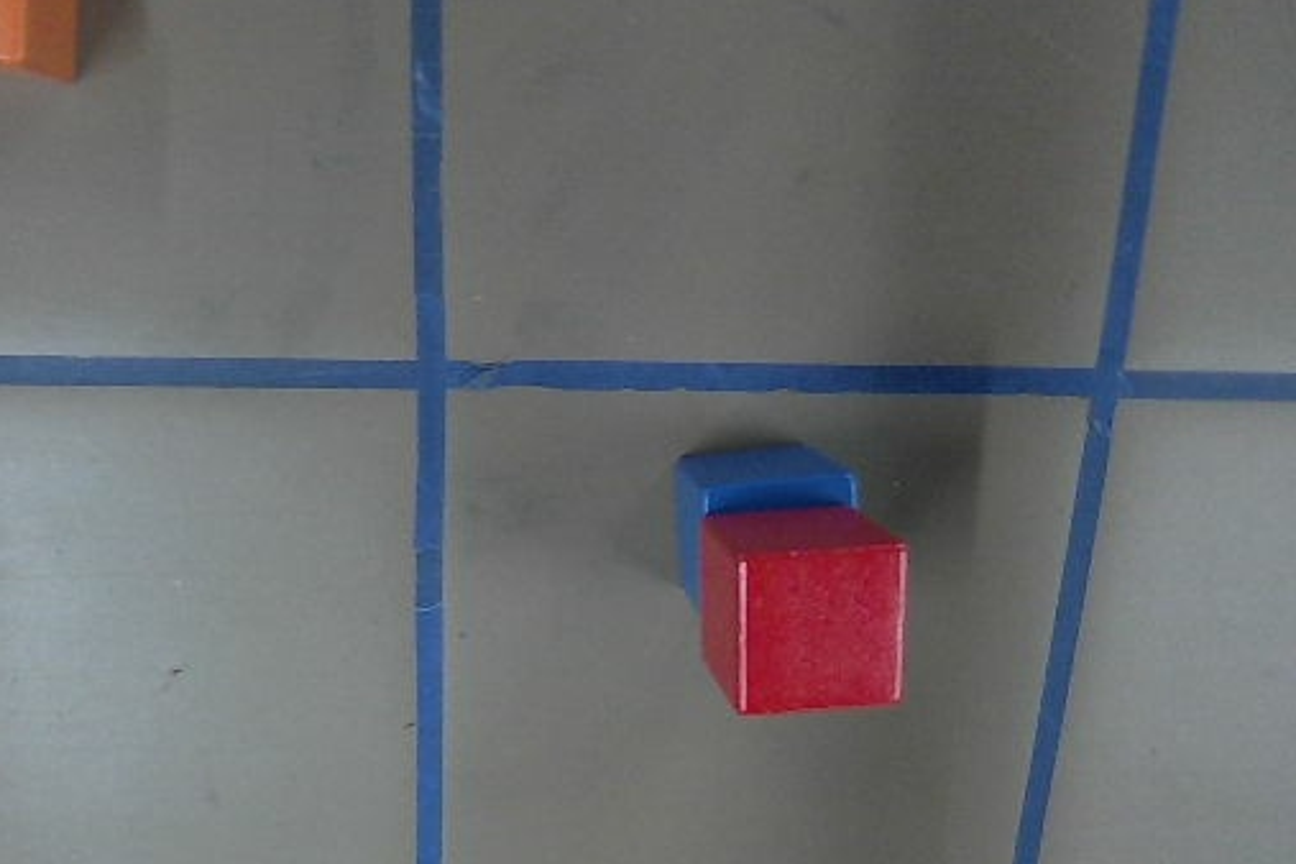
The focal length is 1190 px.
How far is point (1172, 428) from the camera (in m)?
0.425
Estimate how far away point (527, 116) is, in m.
0.387
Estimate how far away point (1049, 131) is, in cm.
39.4
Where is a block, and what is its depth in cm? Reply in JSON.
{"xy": [801, 586], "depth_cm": 34.0}
